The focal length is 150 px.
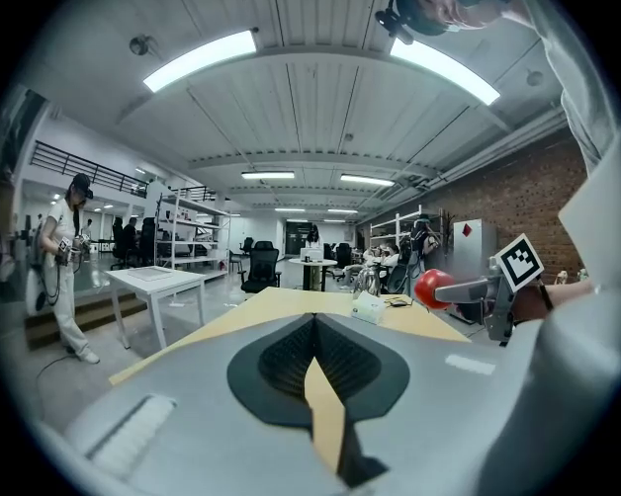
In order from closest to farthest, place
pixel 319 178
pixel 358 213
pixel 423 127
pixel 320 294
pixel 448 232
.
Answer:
pixel 320 294 < pixel 423 127 < pixel 448 232 < pixel 319 178 < pixel 358 213

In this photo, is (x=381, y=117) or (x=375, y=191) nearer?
(x=381, y=117)

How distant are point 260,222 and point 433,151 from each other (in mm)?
5201

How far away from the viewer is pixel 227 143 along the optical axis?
220.3 centimetres

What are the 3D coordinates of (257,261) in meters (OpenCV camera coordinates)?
(-0.881, 0.226, 2.402)

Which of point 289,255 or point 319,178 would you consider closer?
point 319,178

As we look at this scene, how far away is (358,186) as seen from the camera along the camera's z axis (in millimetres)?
4109

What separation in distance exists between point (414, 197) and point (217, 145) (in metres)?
4.97

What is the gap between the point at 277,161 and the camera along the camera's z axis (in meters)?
2.60

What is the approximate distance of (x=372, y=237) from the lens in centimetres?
454.2

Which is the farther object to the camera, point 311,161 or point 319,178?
point 319,178

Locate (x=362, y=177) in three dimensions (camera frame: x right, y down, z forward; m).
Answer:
(1.069, -1.454, 2.791)

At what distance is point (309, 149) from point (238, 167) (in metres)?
1.81

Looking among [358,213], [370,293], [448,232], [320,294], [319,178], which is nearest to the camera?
[370,293]

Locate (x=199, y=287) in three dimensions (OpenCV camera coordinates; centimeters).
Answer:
(-98.2, 35.2, 112.3)

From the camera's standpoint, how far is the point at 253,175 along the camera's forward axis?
2.88 metres

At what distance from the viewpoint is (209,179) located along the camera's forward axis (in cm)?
341.0

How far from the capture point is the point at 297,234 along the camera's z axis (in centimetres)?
542.7

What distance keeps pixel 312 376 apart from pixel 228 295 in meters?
3.04

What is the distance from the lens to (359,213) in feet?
16.45

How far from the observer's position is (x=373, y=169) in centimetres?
303.9

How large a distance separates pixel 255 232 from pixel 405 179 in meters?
4.89

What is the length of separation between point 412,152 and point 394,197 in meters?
1.89
